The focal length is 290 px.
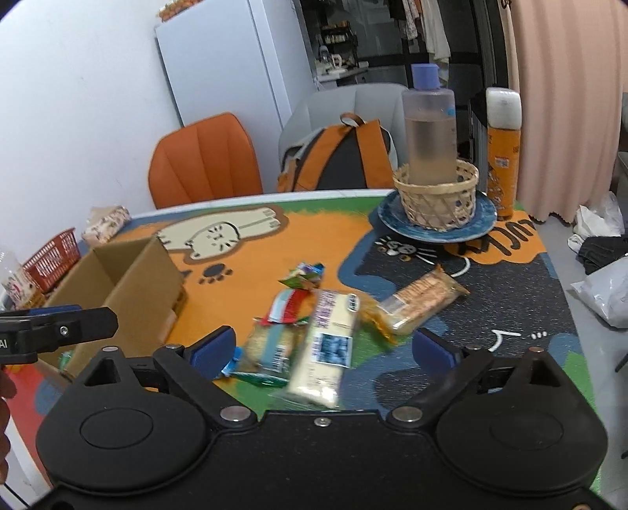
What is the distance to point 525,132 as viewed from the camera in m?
1.130

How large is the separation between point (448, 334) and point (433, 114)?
0.231m

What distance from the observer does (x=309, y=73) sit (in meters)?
1.266

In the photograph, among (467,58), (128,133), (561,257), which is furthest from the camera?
(467,58)

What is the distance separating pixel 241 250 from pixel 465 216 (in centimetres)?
32.5

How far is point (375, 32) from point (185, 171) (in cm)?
266.6

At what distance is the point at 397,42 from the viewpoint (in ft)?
7.888

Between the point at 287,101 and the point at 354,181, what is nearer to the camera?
the point at 354,181

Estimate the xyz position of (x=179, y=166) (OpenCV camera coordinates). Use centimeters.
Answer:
(-59.9, -38.6, 107.9)

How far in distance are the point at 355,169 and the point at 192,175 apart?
2.468 feet

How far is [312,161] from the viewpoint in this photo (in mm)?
775

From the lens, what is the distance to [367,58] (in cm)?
258.0

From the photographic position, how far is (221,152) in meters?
1.076

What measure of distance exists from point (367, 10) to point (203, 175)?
280.2cm

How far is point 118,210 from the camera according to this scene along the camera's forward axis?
66.5cm

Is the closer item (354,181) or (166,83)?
(354,181)

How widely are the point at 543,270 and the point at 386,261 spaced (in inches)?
7.95

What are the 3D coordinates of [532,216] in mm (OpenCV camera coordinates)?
(1311, -260, 1469)

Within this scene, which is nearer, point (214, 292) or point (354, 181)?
point (214, 292)

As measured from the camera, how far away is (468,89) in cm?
245.1

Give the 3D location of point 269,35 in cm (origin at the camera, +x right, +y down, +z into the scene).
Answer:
(-19.8, -83.4, 85.1)

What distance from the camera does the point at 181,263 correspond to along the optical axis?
45.2 centimetres

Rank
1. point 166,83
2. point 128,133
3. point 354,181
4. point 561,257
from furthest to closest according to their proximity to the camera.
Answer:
point 561,257 > point 166,83 > point 128,133 > point 354,181
